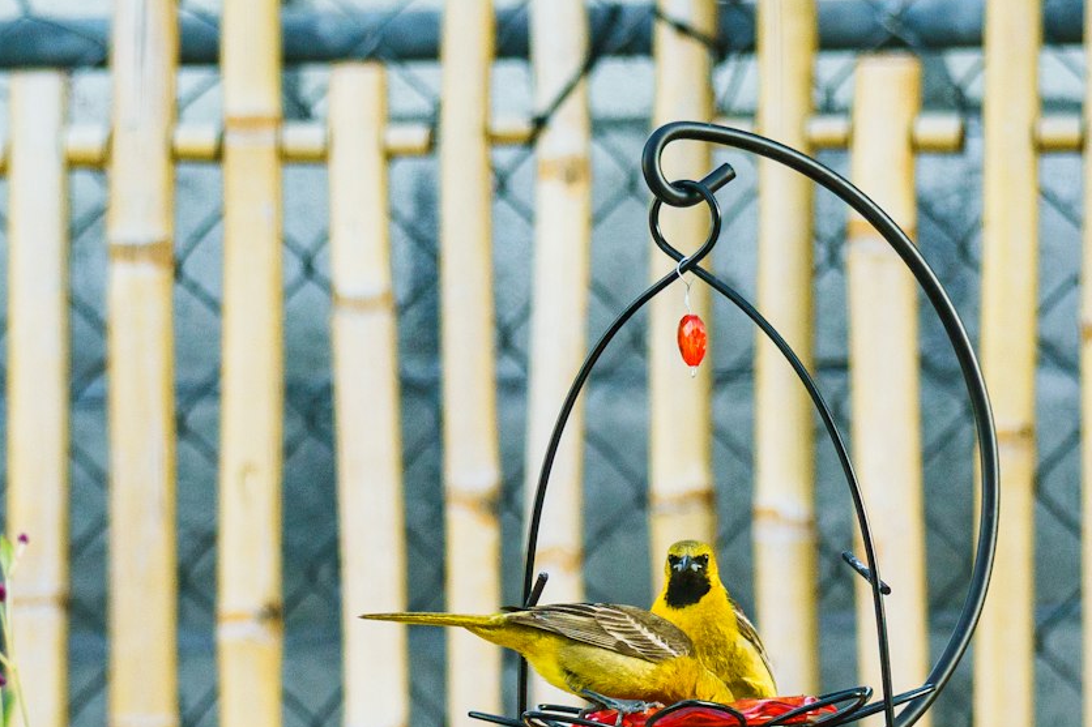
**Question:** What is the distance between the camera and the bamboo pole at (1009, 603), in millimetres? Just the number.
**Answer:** 1885

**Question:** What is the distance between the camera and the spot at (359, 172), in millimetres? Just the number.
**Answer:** 1899

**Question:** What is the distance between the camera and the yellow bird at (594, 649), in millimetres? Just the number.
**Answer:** 1224

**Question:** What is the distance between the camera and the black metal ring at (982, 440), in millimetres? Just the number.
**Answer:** 1096

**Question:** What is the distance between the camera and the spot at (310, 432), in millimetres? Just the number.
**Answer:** 2237

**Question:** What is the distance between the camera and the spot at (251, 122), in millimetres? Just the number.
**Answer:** 1899

